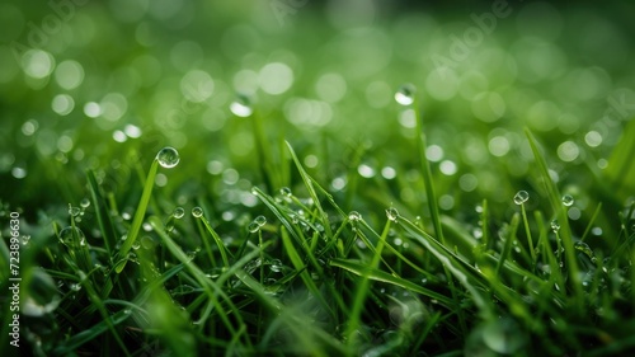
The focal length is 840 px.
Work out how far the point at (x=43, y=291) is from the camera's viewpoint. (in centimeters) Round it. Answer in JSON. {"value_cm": 13}
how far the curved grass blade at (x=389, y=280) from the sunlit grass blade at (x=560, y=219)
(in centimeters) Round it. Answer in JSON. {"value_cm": 3}
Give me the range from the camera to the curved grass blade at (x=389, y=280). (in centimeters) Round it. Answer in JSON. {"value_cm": 13}
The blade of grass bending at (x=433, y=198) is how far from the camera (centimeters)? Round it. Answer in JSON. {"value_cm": 14}
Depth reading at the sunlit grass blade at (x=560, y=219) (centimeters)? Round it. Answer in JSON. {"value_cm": 13}
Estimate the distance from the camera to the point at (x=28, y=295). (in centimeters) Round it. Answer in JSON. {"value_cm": 13}
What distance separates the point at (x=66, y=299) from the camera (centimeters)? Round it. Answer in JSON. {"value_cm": 14}
